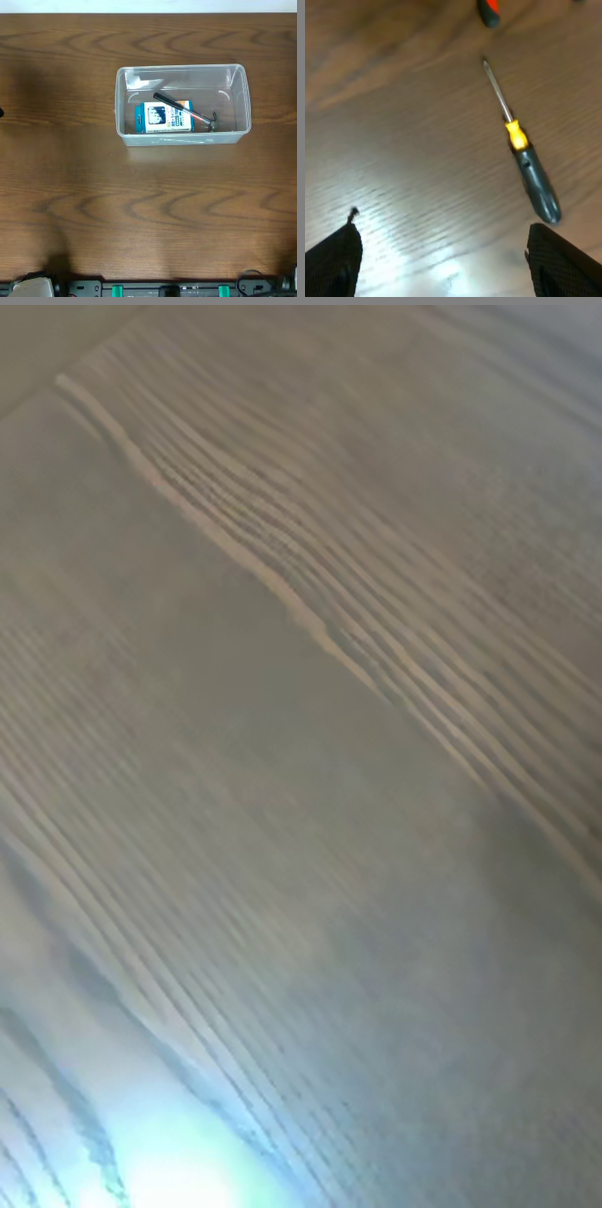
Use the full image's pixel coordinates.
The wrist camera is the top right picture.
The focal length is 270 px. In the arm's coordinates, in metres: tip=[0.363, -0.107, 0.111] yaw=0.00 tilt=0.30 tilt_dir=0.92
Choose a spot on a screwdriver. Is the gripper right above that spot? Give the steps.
Screwdriver: at (528, 168)
Spot straight below the gripper: (415, 161)
Error right in the image ≈ 0.088 m
Error up in the image ≈ -0.005 m
Image right, in the arm's axes = (cos(yaw), sin(yaw)) = (cos(0.00), sin(0.00)) = (1.000, 0.000)
Image up, in the arm's axes = (-sin(yaw), cos(yaw)) = (0.000, 1.000)
Move = error right · image right + error up · image up = 0.088 · (1.000, 0.000) + (-0.005) · (0.000, 1.000) = (0.088, -0.005) m
Target = tip + move = (0.363, -0.107) + (0.088, -0.005) = (0.451, -0.112) m
Distance to move = √(0.088² + (-0.005)²) = 0.088 m
Lined up (within 0.02 m)? 0.088 ≥ 0.02, so no
